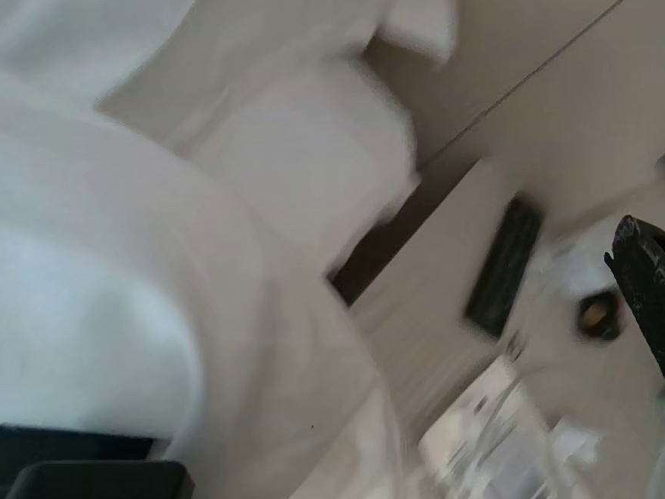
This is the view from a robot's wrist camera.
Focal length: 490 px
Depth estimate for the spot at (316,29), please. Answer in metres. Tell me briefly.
Somewhere near 0.368 m.
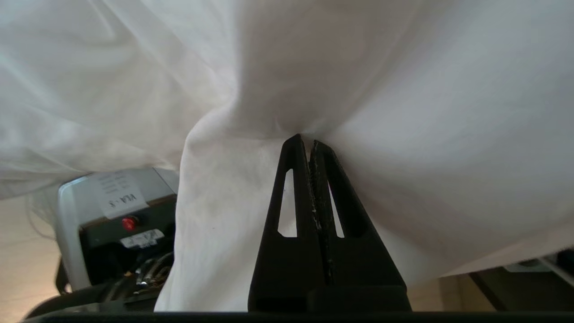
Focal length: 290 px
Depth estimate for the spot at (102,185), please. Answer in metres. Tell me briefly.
Somewhere near 0.567 m.
